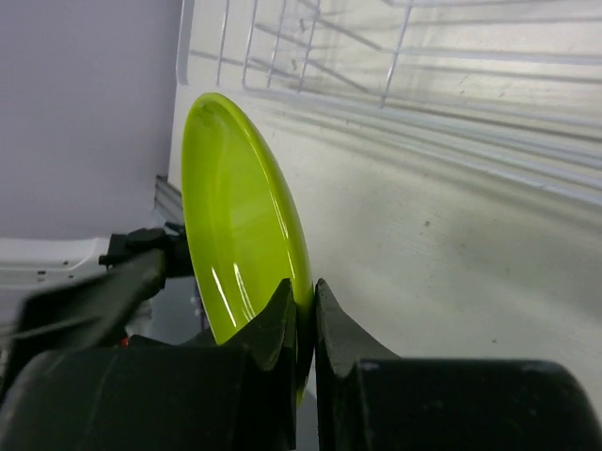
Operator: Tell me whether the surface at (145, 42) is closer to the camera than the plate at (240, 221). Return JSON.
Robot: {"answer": false}
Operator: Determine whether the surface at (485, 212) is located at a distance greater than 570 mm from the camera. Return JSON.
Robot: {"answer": false}
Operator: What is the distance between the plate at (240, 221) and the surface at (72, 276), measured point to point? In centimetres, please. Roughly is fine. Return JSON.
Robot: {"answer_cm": 37}
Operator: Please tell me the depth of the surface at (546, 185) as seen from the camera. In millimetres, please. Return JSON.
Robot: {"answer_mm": 208}
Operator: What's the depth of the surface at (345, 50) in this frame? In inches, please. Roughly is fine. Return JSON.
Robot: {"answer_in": 13}
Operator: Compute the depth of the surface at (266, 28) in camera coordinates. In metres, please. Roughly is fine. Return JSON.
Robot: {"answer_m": 0.43}
